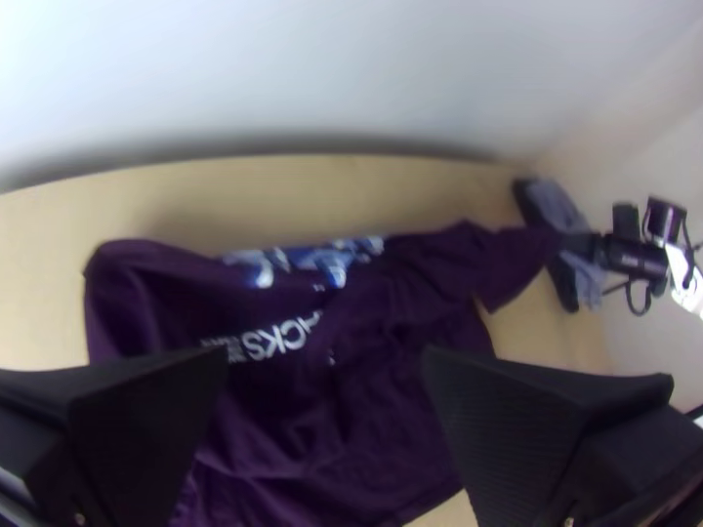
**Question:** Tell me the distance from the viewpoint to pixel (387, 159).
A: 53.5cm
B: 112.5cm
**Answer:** A

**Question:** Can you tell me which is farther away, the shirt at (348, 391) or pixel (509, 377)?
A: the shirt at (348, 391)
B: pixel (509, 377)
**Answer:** A

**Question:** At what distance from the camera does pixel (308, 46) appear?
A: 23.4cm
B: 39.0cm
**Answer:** B

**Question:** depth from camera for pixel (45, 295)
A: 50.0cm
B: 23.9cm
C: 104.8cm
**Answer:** B

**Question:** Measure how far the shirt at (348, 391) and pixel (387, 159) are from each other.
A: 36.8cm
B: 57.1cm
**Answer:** A

